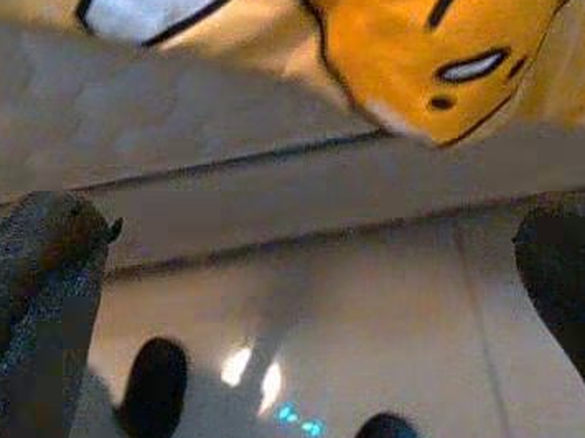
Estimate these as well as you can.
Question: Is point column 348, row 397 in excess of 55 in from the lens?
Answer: No

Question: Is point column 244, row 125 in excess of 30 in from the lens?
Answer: No

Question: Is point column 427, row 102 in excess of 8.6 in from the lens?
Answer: Yes

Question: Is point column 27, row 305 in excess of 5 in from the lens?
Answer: No

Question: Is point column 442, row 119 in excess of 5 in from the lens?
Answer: Yes

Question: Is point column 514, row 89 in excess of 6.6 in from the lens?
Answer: Yes

